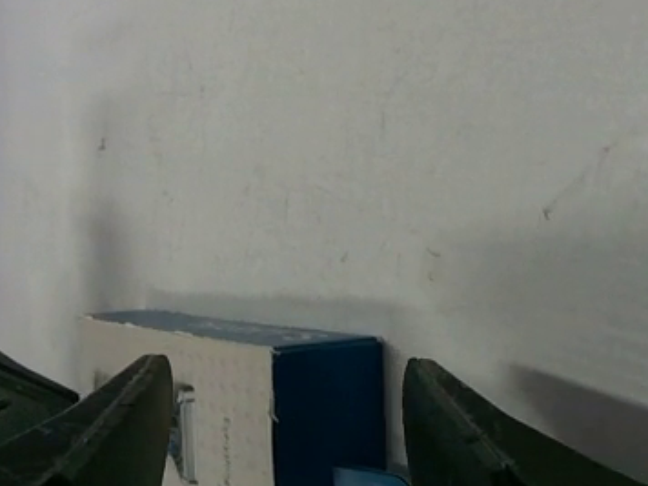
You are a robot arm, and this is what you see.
The spot at pixel (215,421) or the spot at pixel (499,173), which one's closer? The spot at pixel (499,173)
The spot at pixel (366,406) or the spot at pixel (321,150), which one's closer? The spot at pixel (366,406)
The spot at pixel (44,466) or the spot at pixel (448,319), which one's closer? The spot at pixel (44,466)
How far away from the viewer does the spot at pixel (384,263) sit? Give it in cm. 19.3cm
Any idea how far the spot at pixel (44,466) is from the spot at pixel (448,319)? Give it in cm. 10.9cm
how far apart the spot at pixel (384,263) and the spot at pixel (499,173)
Give it in cm. 4.5cm
